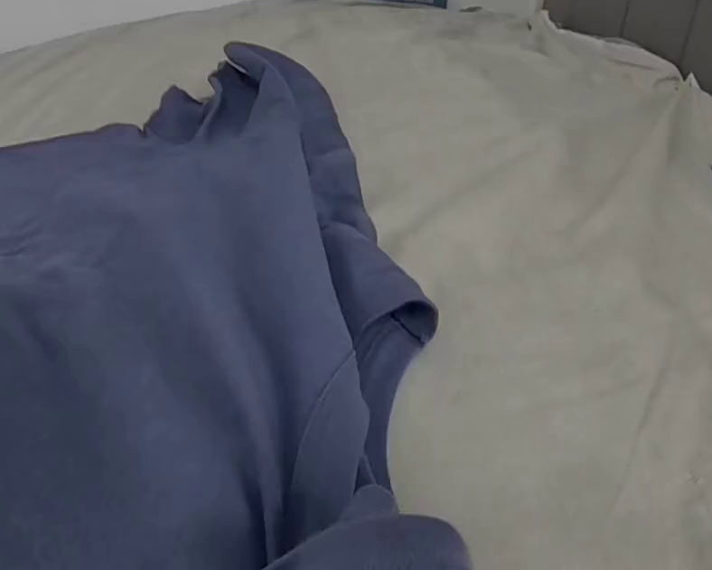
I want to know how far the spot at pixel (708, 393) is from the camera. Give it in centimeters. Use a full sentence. The distance between the lens and the spot at pixel (708, 393) is 19.2 centimeters.
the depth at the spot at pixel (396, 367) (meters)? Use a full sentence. Looking through the camera, the spot at pixel (396, 367) is about 0.189 meters away.
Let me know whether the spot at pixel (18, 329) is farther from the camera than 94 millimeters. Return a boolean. True
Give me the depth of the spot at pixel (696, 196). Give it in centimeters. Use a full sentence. Seen from the camera, the spot at pixel (696, 196) lies at a depth of 34.1 centimeters.
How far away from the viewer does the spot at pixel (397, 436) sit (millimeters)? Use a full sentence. The camera is separated from the spot at pixel (397, 436) by 167 millimeters.
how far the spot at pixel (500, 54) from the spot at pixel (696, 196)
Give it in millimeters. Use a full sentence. Measured in 3D, the distance from the spot at pixel (500, 54) to the spot at pixel (696, 196) is 329 millimeters.
